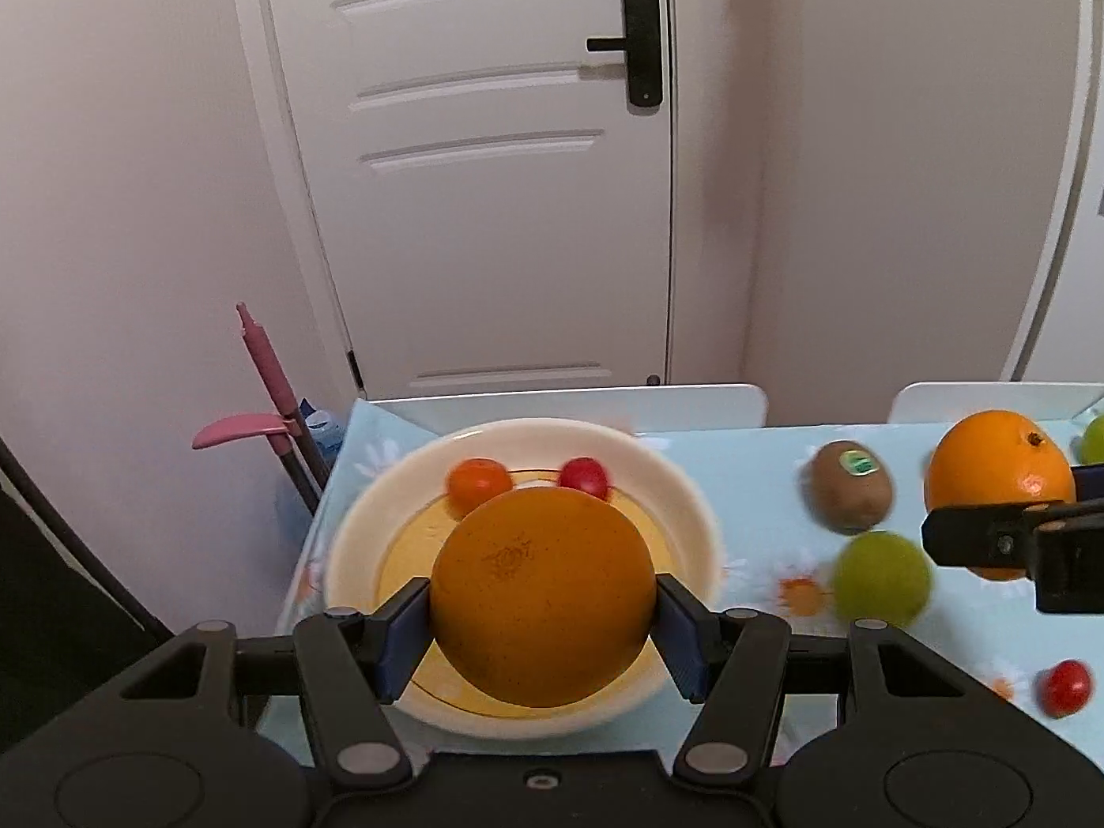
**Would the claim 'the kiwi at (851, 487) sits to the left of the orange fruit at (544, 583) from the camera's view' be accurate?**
no

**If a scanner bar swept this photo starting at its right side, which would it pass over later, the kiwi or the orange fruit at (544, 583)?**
the orange fruit

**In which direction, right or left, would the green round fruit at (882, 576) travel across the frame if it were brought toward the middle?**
left

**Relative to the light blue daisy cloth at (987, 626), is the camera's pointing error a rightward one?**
no

